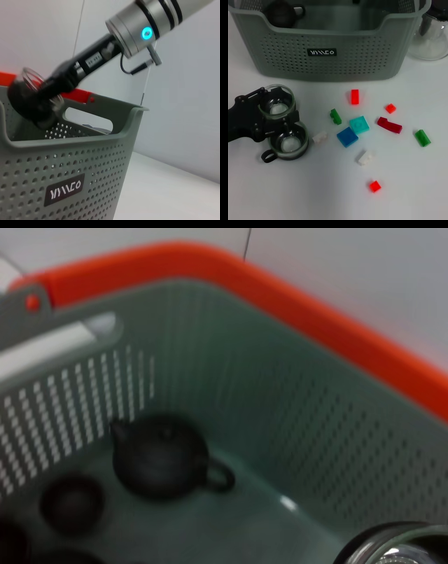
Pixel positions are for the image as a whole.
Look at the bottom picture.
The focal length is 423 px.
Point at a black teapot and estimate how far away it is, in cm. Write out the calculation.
Location: (163, 456)
Edges: (113, 462), (208, 452)
Size in the image = sqrt((208 - 113)^2 + (462 - 452)^2) = 96 px
Physical size ≈ 8.0 cm
Distance = focal length * physical size / size in the image = 423 * 8.0 / 96 = 35.2 cm
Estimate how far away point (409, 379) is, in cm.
25.4
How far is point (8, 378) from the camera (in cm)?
27.1
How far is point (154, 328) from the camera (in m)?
0.32
